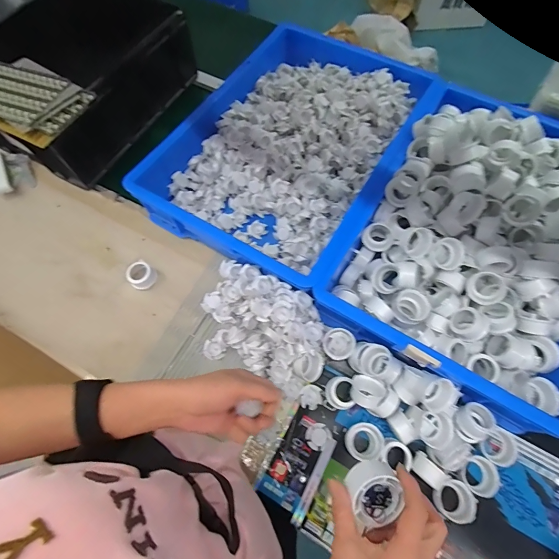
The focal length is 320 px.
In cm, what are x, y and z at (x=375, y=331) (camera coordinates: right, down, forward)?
(15.0, 8.1, 50.5)

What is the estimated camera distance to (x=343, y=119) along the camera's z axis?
0.716 meters

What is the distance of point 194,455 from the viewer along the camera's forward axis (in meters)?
0.401

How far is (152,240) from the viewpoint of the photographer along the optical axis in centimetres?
69.9

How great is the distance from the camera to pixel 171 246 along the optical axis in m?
0.697

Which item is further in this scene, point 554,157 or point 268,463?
point 554,157

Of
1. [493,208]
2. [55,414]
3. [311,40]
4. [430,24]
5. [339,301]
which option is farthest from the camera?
[430,24]

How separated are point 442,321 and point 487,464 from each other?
0.225 metres

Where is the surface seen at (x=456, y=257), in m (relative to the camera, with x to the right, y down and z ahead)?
(0.301, -0.038, 0.551)

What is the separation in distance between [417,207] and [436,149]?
12.1cm

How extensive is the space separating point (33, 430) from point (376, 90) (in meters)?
0.821

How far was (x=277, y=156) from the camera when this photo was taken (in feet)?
2.318

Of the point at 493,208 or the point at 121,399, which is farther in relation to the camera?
the point at 493,208

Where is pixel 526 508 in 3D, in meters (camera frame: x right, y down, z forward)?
(0.384, 0.357, 0.504)

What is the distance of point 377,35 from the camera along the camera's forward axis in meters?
1.313

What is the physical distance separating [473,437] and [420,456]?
0.294 ft

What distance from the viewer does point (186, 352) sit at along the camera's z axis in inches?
23.61

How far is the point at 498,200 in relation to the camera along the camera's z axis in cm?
55.4

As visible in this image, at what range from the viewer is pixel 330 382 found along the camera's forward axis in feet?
1.873

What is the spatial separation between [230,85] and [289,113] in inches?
5.68

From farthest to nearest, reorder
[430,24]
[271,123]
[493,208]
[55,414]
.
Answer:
[430,24] > [271,123] > [493,208] > [55,414]

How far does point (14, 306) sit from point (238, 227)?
0.474 metres

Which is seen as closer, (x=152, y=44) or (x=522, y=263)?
(x=522, y=263)
